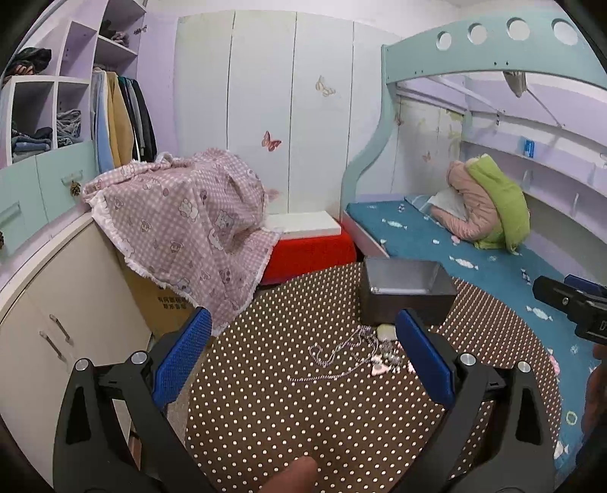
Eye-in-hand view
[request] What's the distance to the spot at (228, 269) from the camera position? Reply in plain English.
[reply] Depth: 86.3 centimeters.
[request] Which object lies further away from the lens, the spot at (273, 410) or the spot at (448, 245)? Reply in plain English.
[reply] The spot at (448, 245) is deeper.
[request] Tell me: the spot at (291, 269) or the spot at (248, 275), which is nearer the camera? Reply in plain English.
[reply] The spot at (248, 275) is closest.
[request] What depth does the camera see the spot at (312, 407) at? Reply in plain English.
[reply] Estimated at 21.6 centimeters.
